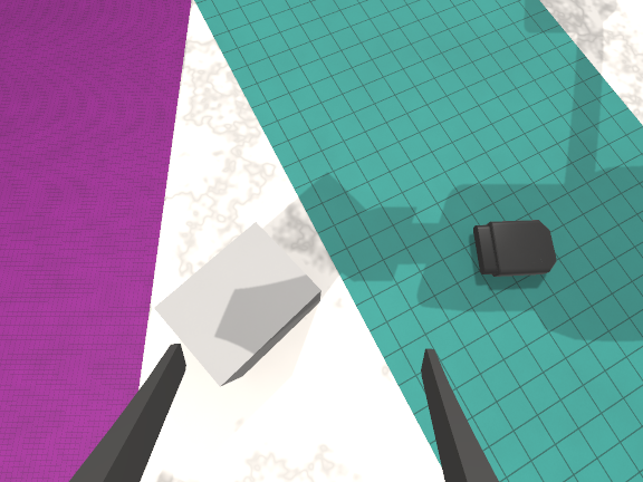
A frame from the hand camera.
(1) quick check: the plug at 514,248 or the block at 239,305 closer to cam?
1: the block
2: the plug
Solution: 1
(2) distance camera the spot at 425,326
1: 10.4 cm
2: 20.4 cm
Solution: 2
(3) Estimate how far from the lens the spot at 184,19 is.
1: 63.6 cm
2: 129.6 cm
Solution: 2
